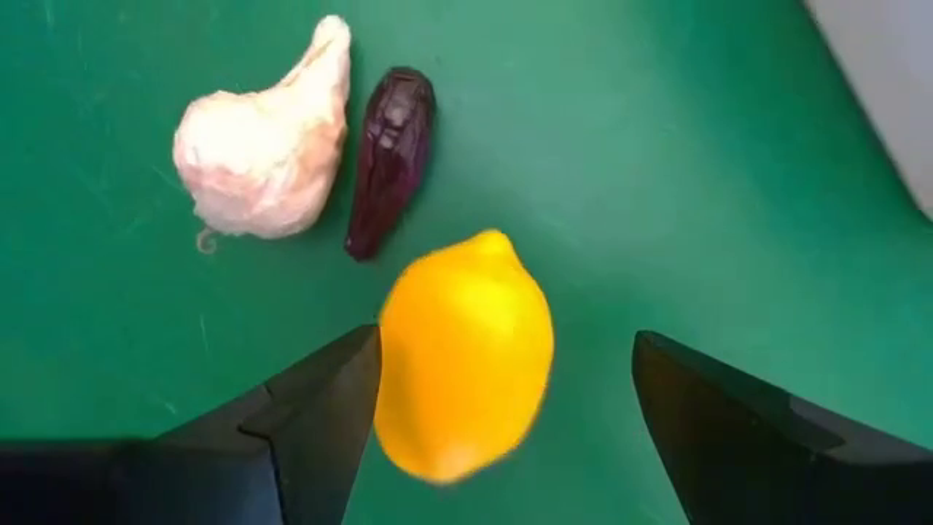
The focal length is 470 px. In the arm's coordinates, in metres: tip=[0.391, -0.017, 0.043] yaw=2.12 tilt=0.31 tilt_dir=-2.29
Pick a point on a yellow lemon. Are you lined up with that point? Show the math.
Yellow lemon: at (465, 358)
Spot straight below the gripper: (514, 341)
Error right in the picture ≈ -0.012 m
Error up in the picture ≈ -0.004 m
Picture right, in the arm's axes = (cos(yaw), sin(yaw)) = (cos(2.12), sin(2.12)) = (-0.522, 0.853)
Picture up, in the arm's axes = (-sin(yaw), cos(yaw)) = (-0.853, -0.522)
Move = error right · picture right + error up · picture up = -0.012 · (-0.522, 0.853) + (-0.004) · (-0.853, -0.522) = (0.010, -0.008) m
Goal = tip + move = (0.391, -0.017) + (0.010, -0.008) = (0.401, -0.025) m
Distance to move = √(0.010² + (-0.008)²) = 0.013 m
Lined up (within 0.02 m)? 0.013 < 0.02, so yes
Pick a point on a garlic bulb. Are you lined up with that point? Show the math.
Garlic bulb: at (266, 139)
Spot straight below the gripper: (514, 341)
Error right in the picture ≈ -0.064 m
Error up in the picture ≈ 0.050 m
Picture right, in the arm's axes = (cos(yaw), sin(yaw)) = (cos(2.12), sin(2.12)) = (-0.522, 0.853)
Picture up, in the arm's axes = (-sin(yaw), cos(yaw)) = (-0.853, -0.522)
Move = error right · picture right + error up · picture up = -0.064 · (-0.522, 0.853) + 0.050 · (-0.853, -0.522) = (-0.009, -0.081) m
Goal = tip + move = (0.391, -0.017) + (-0.009, -0.081) = (0.382, -0.098) m
Distance to move = √((-0.009)² + (-0.081)²) = 0.081 m
Lined up (within 0.02 m)? 0.081 ≥ 0.02, so no
